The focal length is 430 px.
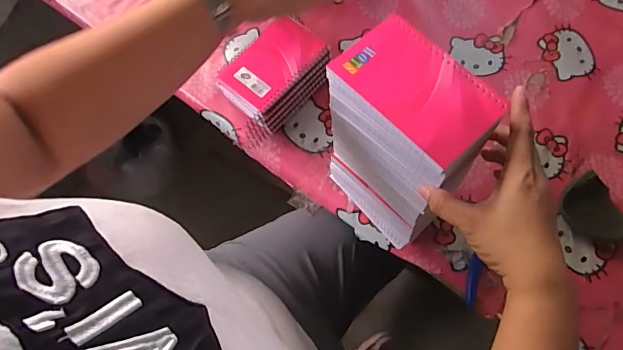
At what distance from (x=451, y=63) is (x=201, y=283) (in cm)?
25.7

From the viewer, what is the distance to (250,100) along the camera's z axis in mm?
560

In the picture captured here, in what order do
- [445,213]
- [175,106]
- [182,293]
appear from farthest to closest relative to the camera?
[175,106] > [445,213] > [182,293]

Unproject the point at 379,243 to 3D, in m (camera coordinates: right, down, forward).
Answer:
(0.086, 0.086, 0.536)

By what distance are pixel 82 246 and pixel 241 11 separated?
239mm

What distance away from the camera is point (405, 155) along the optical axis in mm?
364

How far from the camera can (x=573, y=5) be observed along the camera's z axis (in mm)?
626

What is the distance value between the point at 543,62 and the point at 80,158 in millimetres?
587

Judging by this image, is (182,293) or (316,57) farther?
(316,57)

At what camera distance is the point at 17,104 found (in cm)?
36.2

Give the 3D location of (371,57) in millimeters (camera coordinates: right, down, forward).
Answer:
(51, -99, 365)

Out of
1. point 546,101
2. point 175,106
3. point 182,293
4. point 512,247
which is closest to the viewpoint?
point 182,293

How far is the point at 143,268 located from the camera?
0.845 ft

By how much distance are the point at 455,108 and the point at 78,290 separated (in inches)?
10.91

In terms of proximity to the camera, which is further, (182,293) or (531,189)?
(531,189)

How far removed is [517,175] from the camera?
0.326 meters

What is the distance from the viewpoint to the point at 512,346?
297 mm

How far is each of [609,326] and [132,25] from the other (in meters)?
0.573

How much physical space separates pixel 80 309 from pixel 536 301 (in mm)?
282

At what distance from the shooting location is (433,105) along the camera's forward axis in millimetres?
338

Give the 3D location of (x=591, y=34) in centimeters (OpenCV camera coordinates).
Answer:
(40.9, -20.5, 60.4)

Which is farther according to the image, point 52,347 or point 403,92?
point 403,92

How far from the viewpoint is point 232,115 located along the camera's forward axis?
62.4cm
